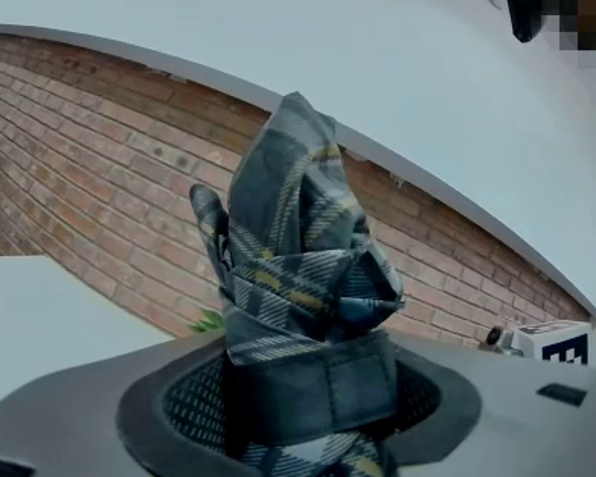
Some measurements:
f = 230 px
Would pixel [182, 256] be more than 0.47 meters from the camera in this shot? yes
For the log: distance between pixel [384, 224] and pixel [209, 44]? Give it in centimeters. around 72.5 centimeters
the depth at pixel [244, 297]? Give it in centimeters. around 8.3 centimeters
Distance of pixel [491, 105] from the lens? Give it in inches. around 23.5 inches
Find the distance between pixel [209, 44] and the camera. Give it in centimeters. around 47.0 centimeters
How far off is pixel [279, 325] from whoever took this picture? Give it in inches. around 3.1 inches
